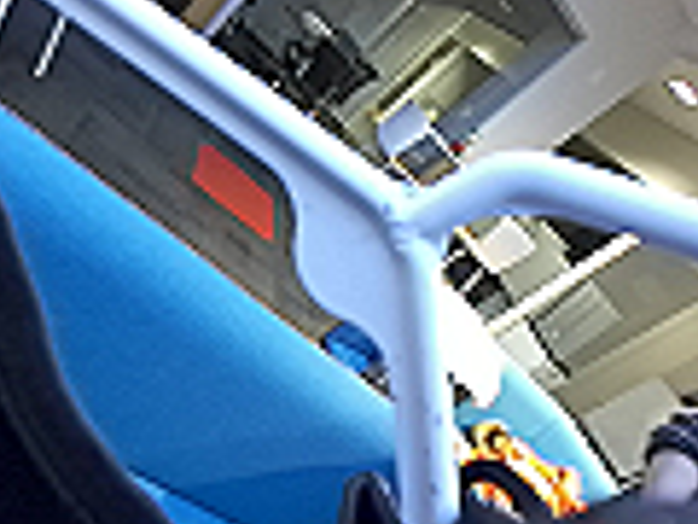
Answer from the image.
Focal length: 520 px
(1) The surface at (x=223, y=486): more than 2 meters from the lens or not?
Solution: Nope.
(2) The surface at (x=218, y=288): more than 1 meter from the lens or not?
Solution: Nope.
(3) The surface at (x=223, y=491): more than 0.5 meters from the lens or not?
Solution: Yep.
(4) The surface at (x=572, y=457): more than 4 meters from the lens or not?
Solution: Nope.
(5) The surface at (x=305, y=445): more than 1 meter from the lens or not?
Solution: Nope.
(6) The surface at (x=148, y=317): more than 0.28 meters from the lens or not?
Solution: Yep.
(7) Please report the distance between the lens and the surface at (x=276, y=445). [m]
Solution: 0.834 meters.
